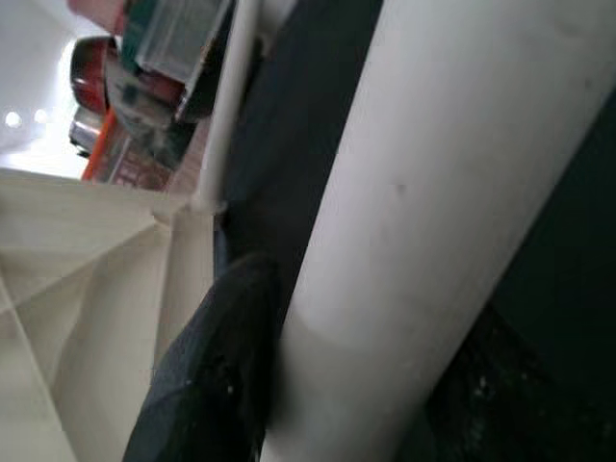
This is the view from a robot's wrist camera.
Point (472,356) — depth, in mm? Roughly is fine. Don't use digits. Answer: sixty-five millimetres
please estimate depth for point (432,309)
Use mm. Roughly is fine. Don't use digits. Answer: sixty millimetres
What's the spatial distance between point (405,314) and point (364,160), in mm? Roughly is fine. Don't use digits. Answer: twenty-five millimetres
What's the straight distance from point (432,309) over to point (317,262), in mm? Roughly is fine. Don't use digits. Answer: twenty millimetres
please estimate depth for point (364,160)
Use mm. Roughly is fine. Don't use digits. Answer: sixty-two millimetres
